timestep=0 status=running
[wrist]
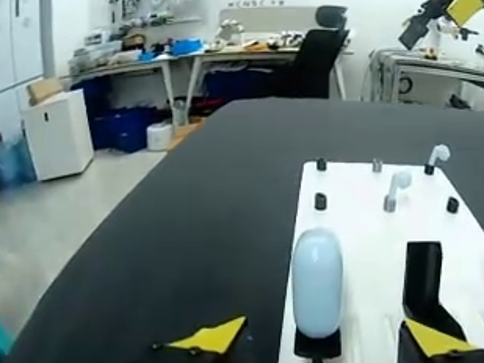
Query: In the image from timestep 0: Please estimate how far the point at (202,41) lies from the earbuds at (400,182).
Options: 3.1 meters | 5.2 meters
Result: 3.1 meters
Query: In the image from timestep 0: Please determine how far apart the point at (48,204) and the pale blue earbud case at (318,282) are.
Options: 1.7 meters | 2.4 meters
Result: 2.4 meters
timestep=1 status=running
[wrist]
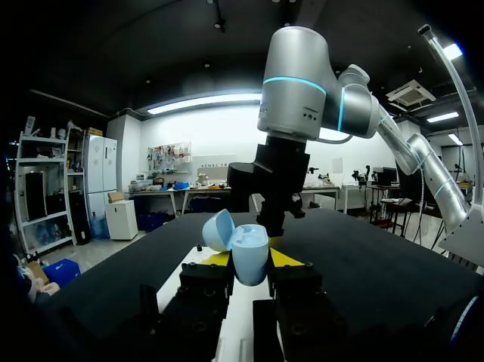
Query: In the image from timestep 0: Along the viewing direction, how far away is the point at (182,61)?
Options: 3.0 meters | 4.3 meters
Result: 3.0 meters
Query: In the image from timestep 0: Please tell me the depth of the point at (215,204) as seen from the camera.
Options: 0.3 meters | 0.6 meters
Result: 0.3 meters
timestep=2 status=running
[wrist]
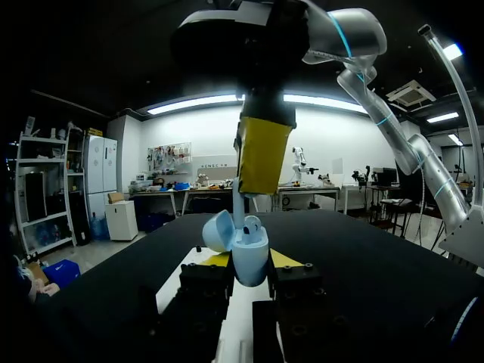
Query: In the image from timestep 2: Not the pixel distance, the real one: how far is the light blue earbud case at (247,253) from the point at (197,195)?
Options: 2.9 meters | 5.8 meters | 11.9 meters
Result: 2.9 meters
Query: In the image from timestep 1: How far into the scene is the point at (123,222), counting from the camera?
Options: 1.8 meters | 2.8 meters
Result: 1.8 meters
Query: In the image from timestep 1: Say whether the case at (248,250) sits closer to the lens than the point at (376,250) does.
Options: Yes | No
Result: Yes
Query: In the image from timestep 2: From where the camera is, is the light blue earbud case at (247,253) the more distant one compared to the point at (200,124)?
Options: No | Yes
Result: No
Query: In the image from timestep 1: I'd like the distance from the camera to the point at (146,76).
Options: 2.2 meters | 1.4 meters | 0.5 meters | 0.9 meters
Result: 2.2 meters
